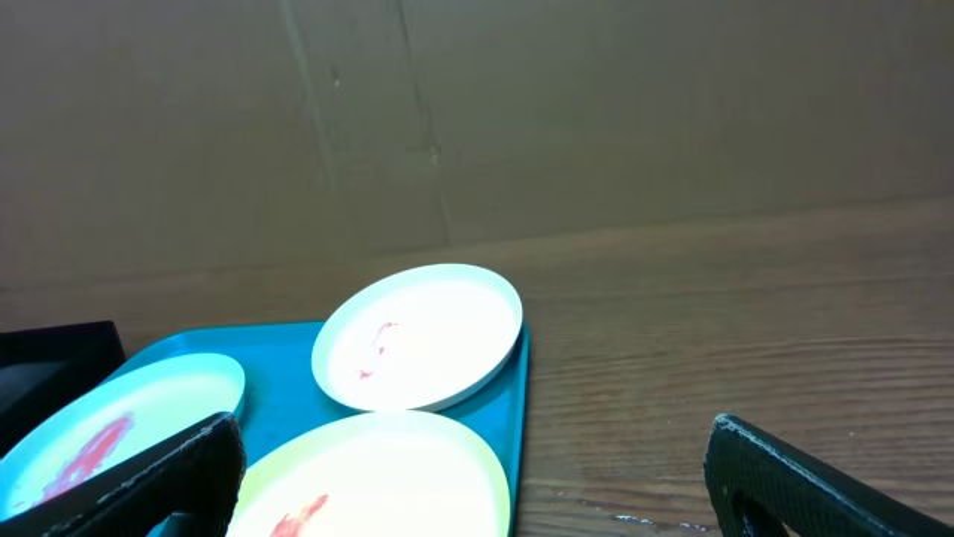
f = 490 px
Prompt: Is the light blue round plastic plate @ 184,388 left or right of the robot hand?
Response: left

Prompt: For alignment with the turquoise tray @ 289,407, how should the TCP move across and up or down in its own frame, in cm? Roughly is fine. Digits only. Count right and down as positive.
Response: (-15, 20)

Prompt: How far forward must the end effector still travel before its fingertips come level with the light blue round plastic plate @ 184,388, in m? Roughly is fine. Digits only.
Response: 0.28

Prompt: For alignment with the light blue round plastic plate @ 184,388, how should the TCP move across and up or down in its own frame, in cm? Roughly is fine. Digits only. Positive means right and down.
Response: (-27, 22)

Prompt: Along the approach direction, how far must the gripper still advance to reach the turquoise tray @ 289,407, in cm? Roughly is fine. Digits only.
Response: 24

